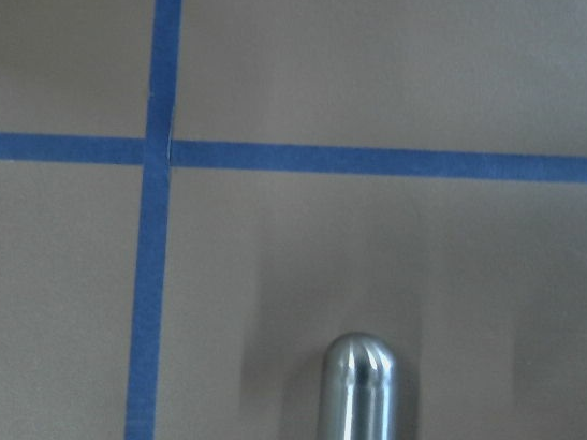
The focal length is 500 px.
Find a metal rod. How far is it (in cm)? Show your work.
Location: (361, 378)
Edge pixels: (322, 385), (396, 389)
Span in the image = sqrt((396 - 322)**2 + (389 - 385)**2) = 74 px
Real span ~ 2.4 cm
Depth = focal length * real span / span in the image = 500 * 2.4 / 74 = 16.2 cm
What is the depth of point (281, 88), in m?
0.180
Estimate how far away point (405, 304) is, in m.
0.174
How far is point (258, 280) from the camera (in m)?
0.174
